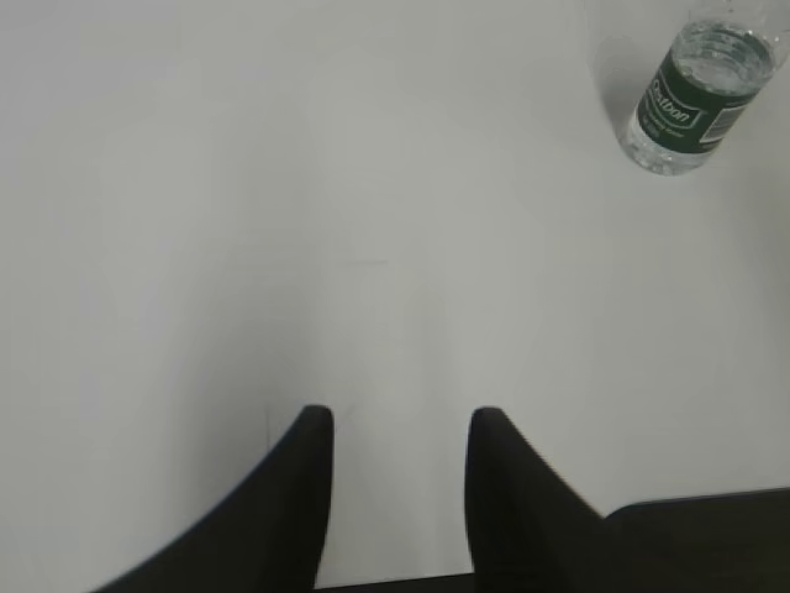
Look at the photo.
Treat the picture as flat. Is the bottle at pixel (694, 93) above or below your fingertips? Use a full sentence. The bottle at pixel (694, 93) appears above the fingertips in the picture.
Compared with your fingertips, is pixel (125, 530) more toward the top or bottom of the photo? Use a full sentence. Pixel (125, 530) is closer to the bottom edge than the fingertips.
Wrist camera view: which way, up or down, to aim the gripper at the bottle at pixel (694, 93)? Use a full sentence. In the wrist camera frame, the gripper points at the bottle at pixel (694, 93) by going up.
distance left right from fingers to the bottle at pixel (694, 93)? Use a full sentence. Lining my fingers up with the bottle at pixel (694, 93) takes a sideways move of 16.5 centimetres to the right.
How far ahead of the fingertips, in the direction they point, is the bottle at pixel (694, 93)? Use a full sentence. Counting only the direction the gripper points, the bottle at pixel (694, 93) is ahead of the jaw tips by 26.0 centimetres.
